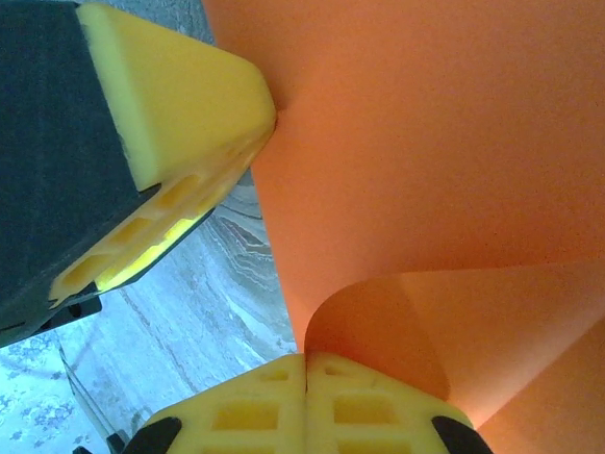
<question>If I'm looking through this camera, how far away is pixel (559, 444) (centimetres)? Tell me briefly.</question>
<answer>Pixel (559, 444) is at a depth of 7.1 cm.</answer>
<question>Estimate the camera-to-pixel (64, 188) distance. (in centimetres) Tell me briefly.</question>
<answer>Measured from the camera, pixel (64, 188) is 6.7 cm away.</answer>
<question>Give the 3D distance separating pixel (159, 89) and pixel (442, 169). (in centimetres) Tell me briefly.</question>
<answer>Pixel (442, 169) lies at a distance from pixel (159, 89) of about 5.3 cm.</answer>
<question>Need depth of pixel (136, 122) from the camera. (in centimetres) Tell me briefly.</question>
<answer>The camera sees pixel (136, 122) at a depth of 6.9 cm.</answer>
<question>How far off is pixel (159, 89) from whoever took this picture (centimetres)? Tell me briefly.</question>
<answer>The estimated depth of pixel (159, 89) from the camera is 7.3 cm.</answer>
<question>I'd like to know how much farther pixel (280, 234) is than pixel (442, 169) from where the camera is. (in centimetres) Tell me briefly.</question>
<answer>From the camera, pixel (280, 234) is more distant than pixel (442, 169) by 4.0 cm.</answer>
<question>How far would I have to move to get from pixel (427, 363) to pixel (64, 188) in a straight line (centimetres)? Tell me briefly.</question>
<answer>The real-world distance between pixel (427, 363) and pixel (64, 188) is approximately 7.5 cm.</answer>
